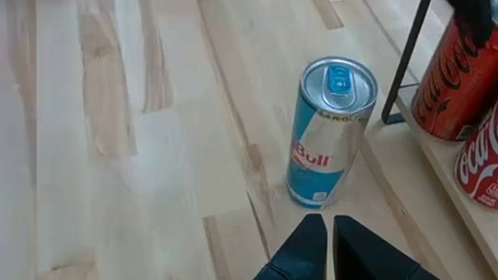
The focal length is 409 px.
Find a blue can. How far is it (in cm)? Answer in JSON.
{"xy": [330, 132], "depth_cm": 27.3}
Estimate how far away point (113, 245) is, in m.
0.331
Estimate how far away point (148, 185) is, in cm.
36.4
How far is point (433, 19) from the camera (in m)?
0.536
